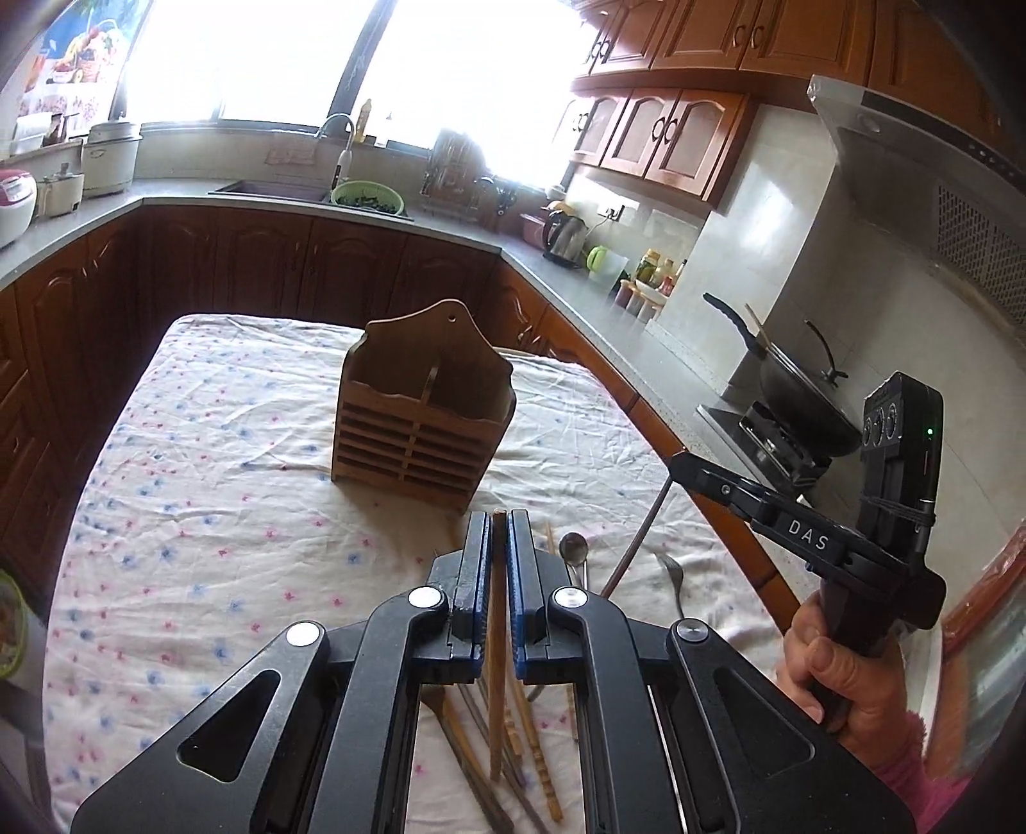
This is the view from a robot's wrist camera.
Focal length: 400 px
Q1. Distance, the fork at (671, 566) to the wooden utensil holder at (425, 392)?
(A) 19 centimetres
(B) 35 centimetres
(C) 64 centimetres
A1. B

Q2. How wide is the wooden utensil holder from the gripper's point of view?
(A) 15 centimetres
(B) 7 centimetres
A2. A

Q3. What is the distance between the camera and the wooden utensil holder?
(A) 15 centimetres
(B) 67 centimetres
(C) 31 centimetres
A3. C

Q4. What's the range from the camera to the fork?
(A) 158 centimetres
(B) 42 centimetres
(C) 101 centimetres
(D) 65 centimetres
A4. B

